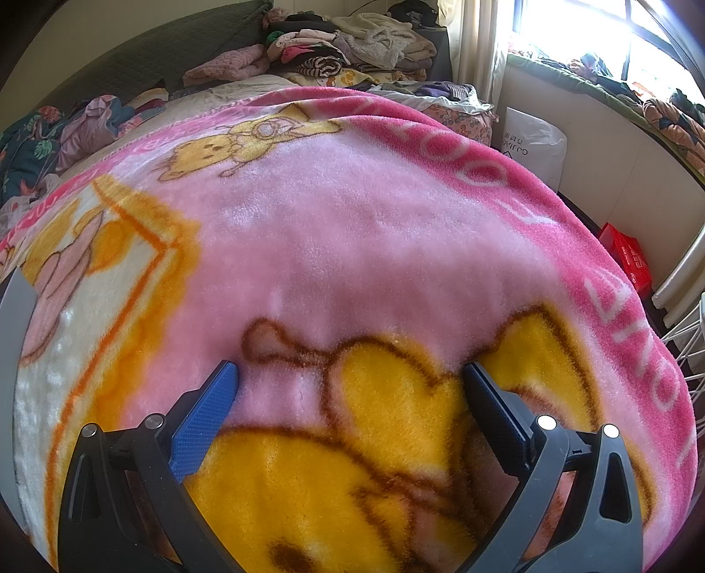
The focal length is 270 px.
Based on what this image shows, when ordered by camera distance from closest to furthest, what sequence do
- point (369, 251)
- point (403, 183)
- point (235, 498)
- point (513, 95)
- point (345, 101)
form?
point (235, 498) < point (369, 251) < point (403, 183) < point (345, 101) < point (513, 95)

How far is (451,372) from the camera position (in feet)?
0.309

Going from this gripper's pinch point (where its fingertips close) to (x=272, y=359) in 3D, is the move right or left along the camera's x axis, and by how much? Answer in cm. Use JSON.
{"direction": "left", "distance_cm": 3.1}

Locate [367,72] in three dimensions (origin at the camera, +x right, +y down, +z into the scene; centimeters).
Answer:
(8.7, -111.1, 105.9)

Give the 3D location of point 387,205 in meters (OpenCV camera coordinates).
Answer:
(0.022, -0.050, 0.153)

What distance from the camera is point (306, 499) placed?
0.212ft

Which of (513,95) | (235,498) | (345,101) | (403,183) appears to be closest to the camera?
(235,498)

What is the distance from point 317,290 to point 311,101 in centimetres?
33.1

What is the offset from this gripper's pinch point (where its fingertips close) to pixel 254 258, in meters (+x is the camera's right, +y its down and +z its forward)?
(-0.049, -0.053, 0.002)

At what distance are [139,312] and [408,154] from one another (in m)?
0.215

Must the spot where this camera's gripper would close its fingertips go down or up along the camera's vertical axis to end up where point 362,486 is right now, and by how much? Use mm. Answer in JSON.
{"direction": "down", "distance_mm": 25}

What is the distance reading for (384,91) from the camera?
0.916 meters

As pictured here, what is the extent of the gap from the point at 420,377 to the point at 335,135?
0.740 ft

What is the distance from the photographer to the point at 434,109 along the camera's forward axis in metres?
0.818

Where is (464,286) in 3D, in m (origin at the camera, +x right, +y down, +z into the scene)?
(0.051, -0.002, 0.113)

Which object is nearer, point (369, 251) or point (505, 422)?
point (505, 422)

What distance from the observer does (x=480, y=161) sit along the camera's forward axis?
17.8 centimetres

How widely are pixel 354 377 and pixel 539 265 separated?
0.109m

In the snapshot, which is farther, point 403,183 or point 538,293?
point 403,183

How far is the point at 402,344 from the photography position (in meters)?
0.101

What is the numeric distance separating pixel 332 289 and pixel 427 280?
0.042 meters

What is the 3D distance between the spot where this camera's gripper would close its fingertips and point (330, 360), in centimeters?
3.3

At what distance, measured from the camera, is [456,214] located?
0.144m

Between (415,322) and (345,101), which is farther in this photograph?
(345,101)

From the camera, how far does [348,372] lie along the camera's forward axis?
0.096 metres

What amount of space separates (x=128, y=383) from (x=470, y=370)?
0.470ft

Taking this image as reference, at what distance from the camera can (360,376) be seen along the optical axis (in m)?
0.095
